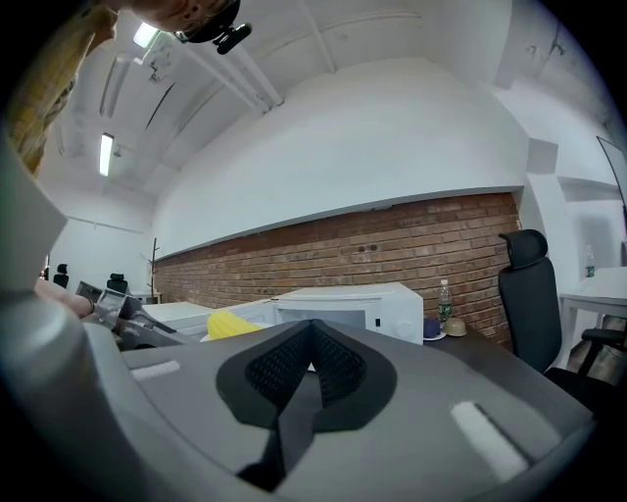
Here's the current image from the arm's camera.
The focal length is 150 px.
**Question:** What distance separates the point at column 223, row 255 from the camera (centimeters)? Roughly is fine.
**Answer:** 134 cm

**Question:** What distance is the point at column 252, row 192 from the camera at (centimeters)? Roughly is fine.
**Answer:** 109 cm

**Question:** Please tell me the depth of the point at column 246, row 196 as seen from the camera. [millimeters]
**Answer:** 1108 mm

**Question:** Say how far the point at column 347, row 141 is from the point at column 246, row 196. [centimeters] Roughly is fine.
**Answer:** 86 cm

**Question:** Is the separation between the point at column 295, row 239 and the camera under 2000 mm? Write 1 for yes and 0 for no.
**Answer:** 1

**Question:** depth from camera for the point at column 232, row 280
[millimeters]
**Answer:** 1251 mm

